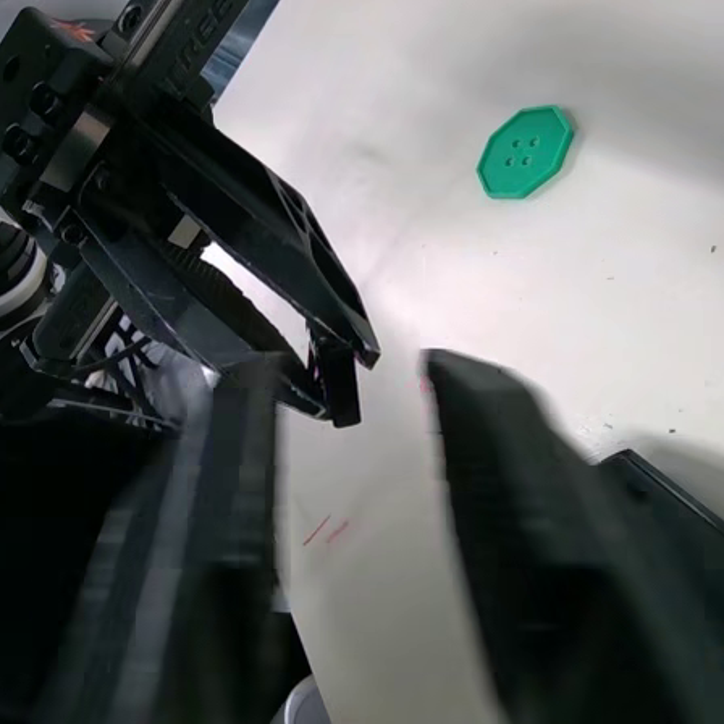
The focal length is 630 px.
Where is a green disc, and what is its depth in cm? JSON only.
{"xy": [526, 151], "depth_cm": 27.9}
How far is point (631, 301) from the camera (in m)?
0.22
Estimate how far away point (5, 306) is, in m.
0.27
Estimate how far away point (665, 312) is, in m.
0.21
